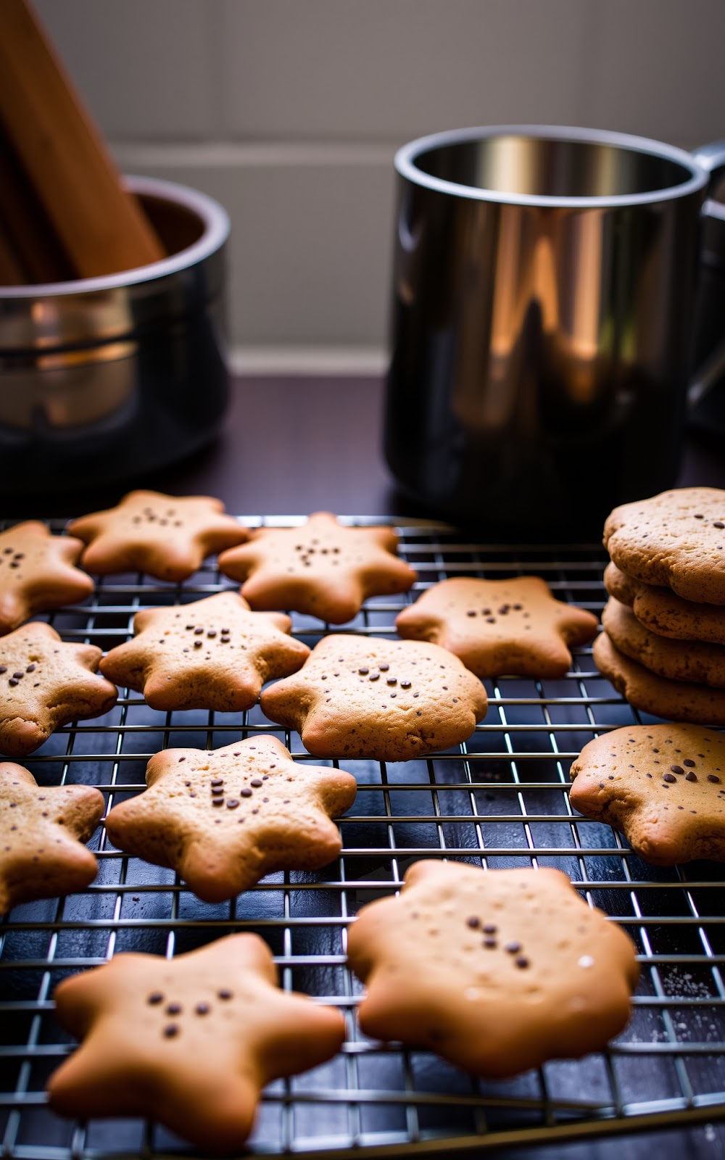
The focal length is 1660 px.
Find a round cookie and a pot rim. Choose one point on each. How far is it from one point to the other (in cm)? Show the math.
Round cookie: at (492, 968), depth ≈ 39.0 cm
Pot rim: at (554, 133), depth ≈ 59.3 cm
Gap in the image plane ≈ 25.4 cm
Depth gap = 59.3 − 39.0 = 20.3 cm
Distance = √(gap in the image plane² + depth gap²) = √(25.4² + 20.3²) = 32.5 cm
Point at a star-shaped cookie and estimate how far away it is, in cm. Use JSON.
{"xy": [187, 1038], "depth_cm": 37.7}
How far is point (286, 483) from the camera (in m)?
0.627
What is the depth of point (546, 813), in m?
0.460
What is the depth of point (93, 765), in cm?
47.5
